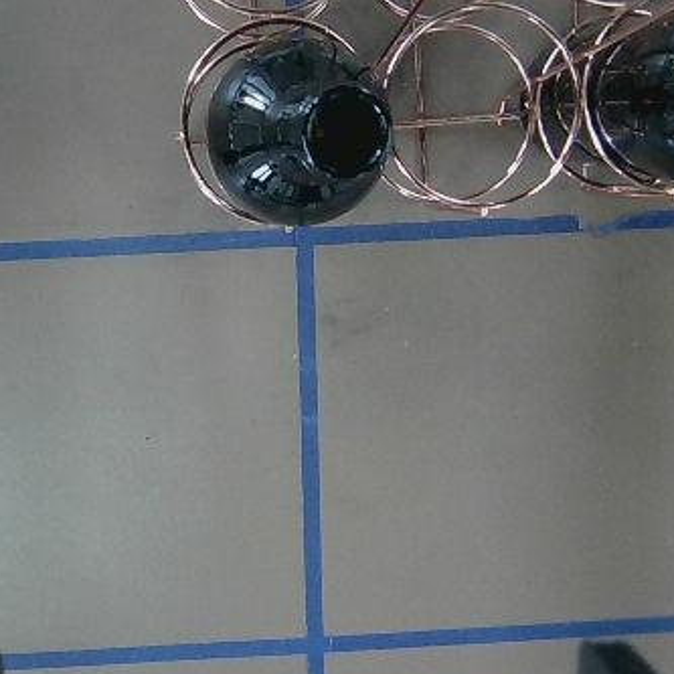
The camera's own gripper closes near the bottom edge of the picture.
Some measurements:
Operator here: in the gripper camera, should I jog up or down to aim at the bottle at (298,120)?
Up
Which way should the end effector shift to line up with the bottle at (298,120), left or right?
Right
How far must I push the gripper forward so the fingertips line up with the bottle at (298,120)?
0.116 metres
